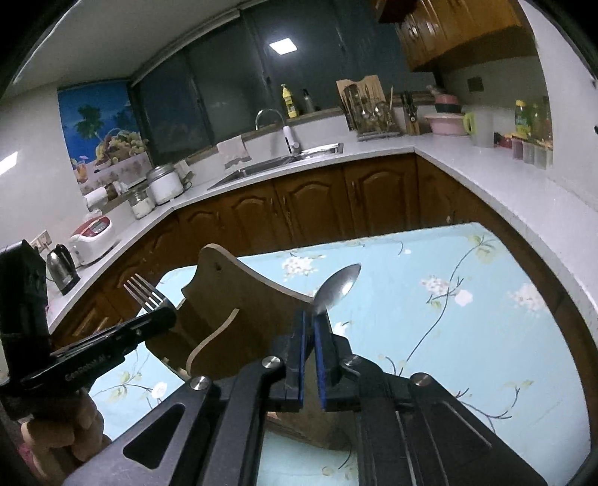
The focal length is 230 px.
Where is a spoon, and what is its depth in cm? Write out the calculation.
Position in the image: (338, 286)
Opposite edges: (327, 278), (344, 295)
Size in pixels = √((344 - 327)² + (295 - 278)²) = 24 px
Real size ≈ 1.3 cm
Distance = focal length × real size / size in pixels = 230 × 1.3 / 24 = 12.5 cm
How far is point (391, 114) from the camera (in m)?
1.12
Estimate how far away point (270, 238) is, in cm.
131.1
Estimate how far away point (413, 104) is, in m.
1.02
